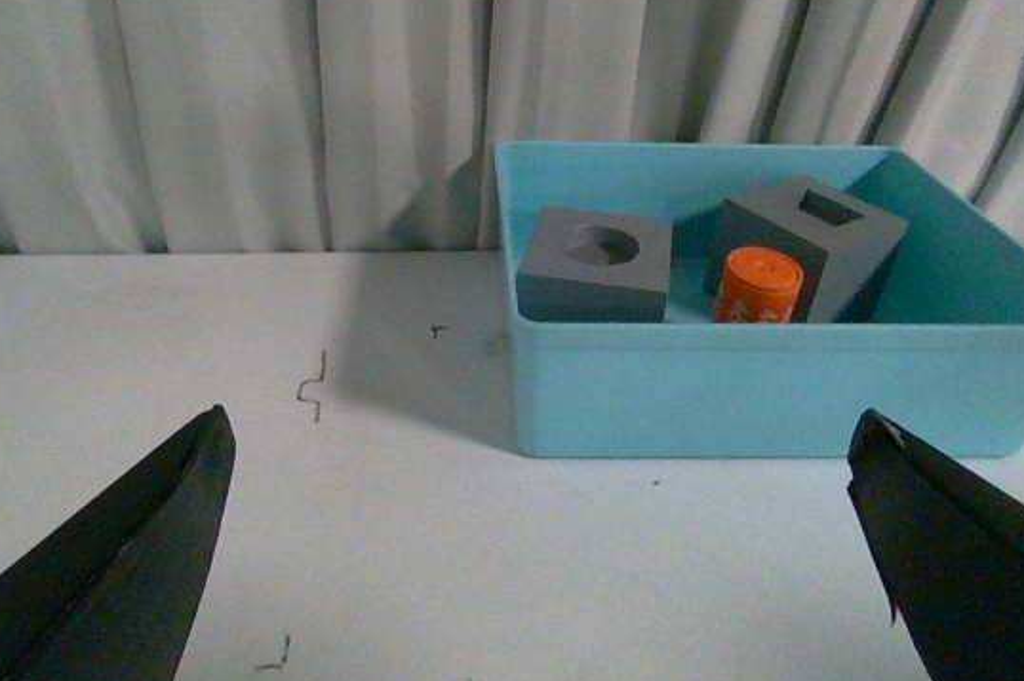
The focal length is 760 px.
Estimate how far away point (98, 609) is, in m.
0.069
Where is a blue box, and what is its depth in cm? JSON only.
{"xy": [983, 390], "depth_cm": 40.7}
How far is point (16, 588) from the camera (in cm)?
6.8
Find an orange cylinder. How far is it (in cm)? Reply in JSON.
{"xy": [764, 280], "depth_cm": 44.7}
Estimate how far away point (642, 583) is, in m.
0.374
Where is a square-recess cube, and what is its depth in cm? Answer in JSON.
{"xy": [844, 238], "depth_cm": 49.8}
